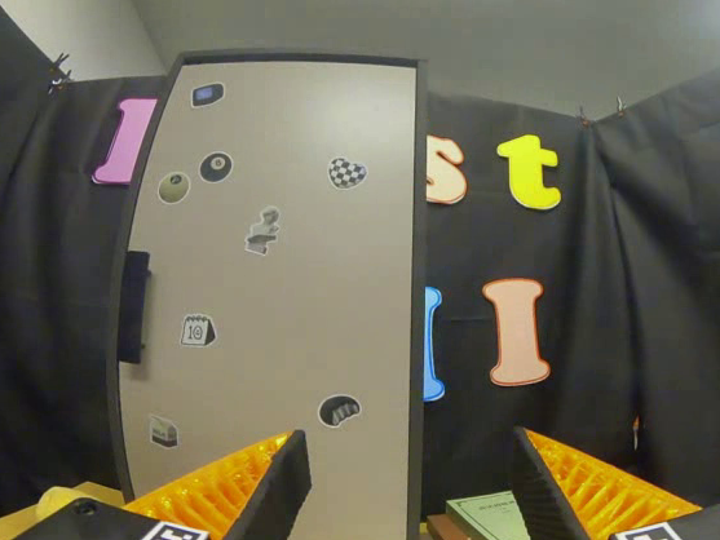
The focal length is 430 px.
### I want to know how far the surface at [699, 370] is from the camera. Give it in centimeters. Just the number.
60.0

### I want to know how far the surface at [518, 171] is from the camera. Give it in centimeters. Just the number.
108.4

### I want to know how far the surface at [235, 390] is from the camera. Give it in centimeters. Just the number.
43.3

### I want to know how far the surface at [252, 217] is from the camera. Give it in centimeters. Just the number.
47.4

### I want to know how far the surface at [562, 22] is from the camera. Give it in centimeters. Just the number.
177.7

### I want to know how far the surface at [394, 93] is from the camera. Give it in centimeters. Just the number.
50.6

